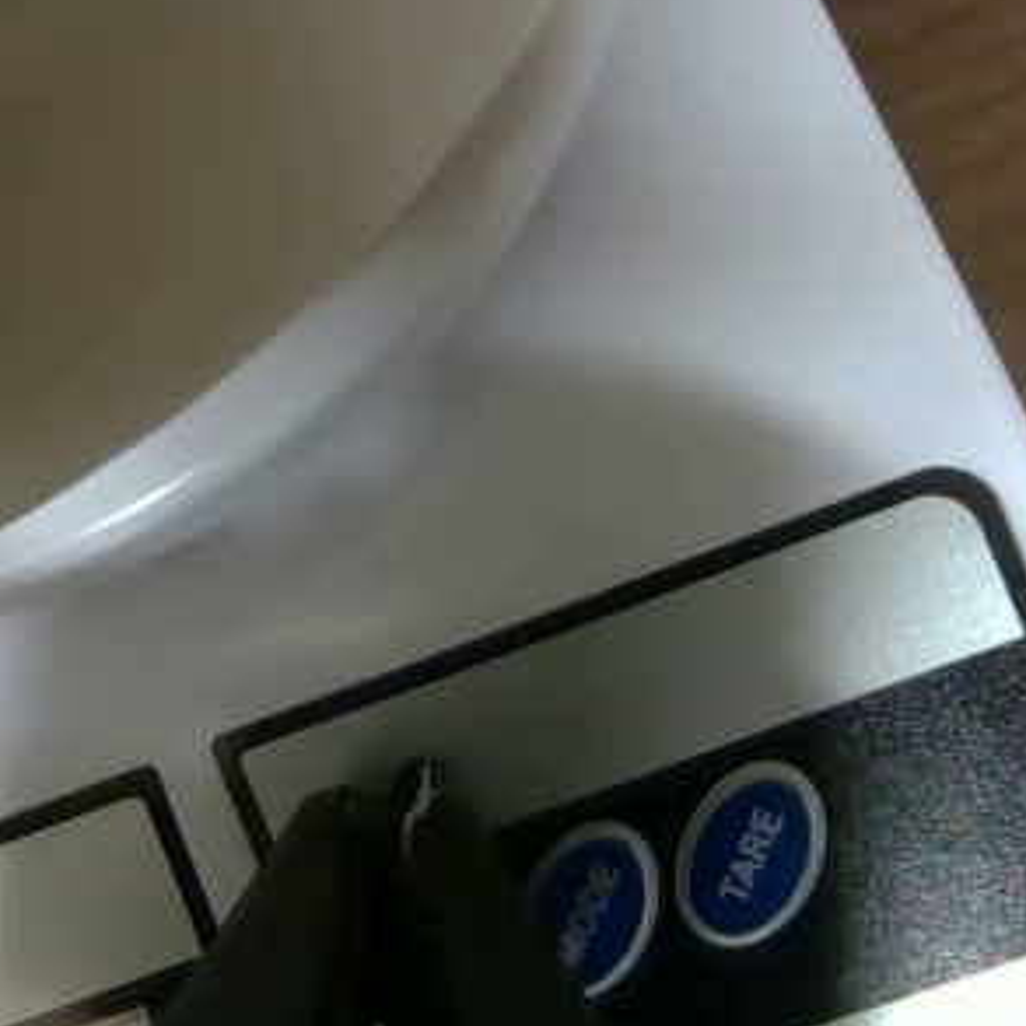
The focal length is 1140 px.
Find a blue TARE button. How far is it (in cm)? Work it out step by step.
Location: (751, 852)
Edge pixels: (721, 943), (781, 763)
Size in the image = sqrt((781 - 721)**2 + (943 - 763)**2) = 190 px
Real size ~ 1.5 cm
Distance = focal length * real size / size in the image = 1140 * 1.5 / 190 = 9.0 cm
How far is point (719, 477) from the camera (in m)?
0.09
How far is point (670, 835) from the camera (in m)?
0.09
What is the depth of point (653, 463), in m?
0.09
